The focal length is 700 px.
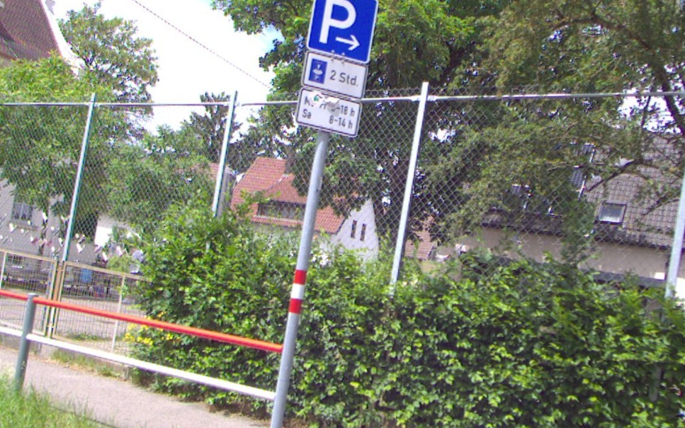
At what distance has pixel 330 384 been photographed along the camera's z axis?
6.40 metres

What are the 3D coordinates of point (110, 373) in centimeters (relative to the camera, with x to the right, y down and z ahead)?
(-267, 176, 787)

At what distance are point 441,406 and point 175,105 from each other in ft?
15.1

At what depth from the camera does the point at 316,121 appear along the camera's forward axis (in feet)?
14.8

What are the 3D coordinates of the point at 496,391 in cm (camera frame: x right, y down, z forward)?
(126, 140, 564)

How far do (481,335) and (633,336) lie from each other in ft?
3.89

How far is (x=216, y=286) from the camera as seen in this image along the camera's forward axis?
7.34 metres

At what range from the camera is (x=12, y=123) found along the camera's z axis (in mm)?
19725

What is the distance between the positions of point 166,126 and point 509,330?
21.8m

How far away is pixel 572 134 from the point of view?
293 inches

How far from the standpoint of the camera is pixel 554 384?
18.0 ft

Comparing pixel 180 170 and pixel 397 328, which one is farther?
pixel 180 170

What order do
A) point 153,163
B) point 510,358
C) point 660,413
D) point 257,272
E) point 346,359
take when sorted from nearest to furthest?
point 660,413
point 510,358
point 346,359
point 257,272
point 153,163

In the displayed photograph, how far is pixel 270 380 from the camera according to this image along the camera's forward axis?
267 inches

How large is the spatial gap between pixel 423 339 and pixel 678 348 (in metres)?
2.03

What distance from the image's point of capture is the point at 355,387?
6.33 m

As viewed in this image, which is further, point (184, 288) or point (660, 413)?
point (184, 288)

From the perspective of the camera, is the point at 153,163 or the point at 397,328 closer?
the point at 397,328

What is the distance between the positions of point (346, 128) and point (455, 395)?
2.56 meters

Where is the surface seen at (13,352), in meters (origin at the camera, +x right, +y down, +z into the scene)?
(-4.17, 1.69, 8.70)

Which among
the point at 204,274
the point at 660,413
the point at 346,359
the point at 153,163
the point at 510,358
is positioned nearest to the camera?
the point at 660,413

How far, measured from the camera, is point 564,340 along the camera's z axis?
18.3ft

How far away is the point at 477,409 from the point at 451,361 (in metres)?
0.44
